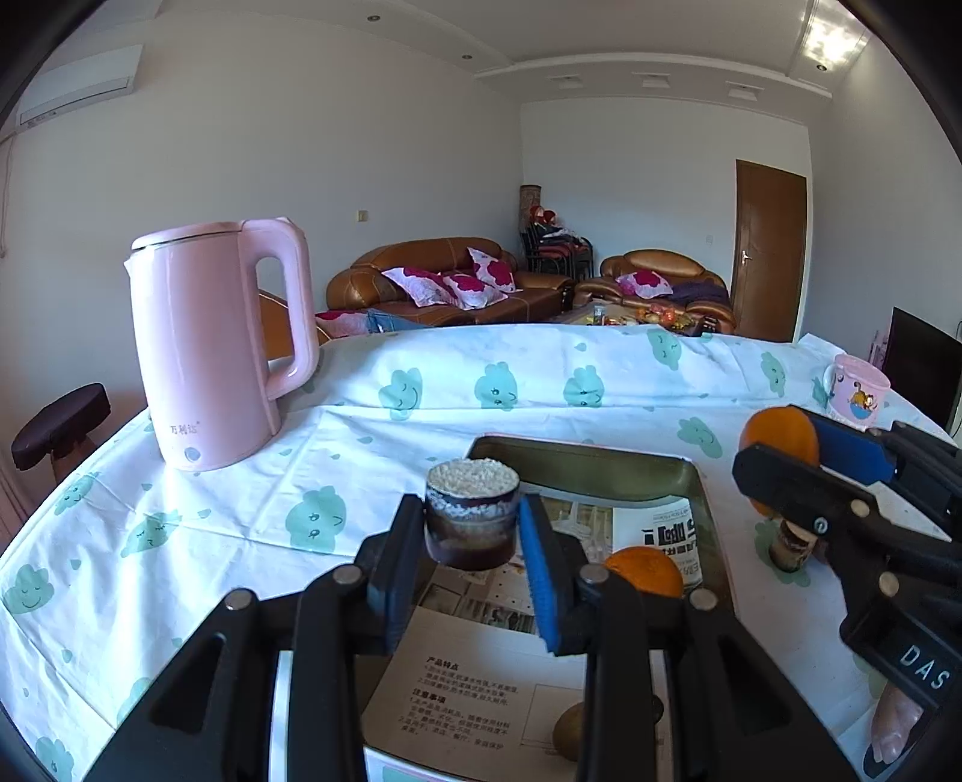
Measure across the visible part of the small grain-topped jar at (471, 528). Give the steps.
Real size ≈ 3.9 cm
Opposite edges: (471, 459), (471, 571)
Apparent size = 571 - 459 = 112 px
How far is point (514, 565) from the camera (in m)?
0.20
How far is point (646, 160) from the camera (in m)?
3.04
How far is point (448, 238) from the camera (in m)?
2.89
